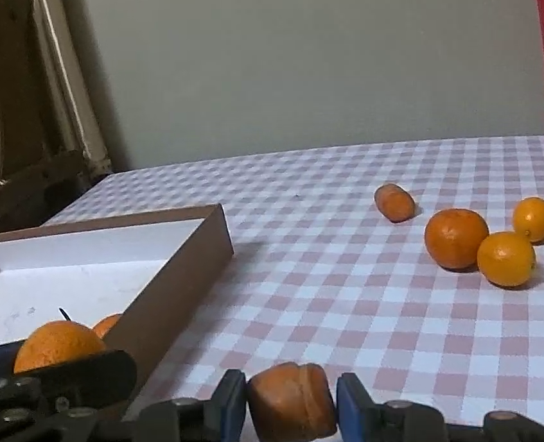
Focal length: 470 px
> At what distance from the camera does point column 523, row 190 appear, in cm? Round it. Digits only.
38
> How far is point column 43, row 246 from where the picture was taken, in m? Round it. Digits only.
0.45
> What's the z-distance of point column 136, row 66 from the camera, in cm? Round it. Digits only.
75
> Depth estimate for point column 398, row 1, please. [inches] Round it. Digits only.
21
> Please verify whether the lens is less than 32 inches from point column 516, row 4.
Yes
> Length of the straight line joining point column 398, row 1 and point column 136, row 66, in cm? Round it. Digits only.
44
